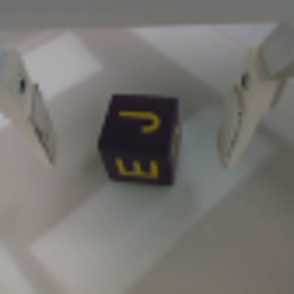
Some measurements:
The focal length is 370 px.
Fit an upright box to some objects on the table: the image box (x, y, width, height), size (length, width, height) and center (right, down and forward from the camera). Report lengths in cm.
1. dark purple letter cube: [98, 94, 80, 92]; [3.7, 3.3, 3.5]; [-0.2, -0.2, 19.0] cm

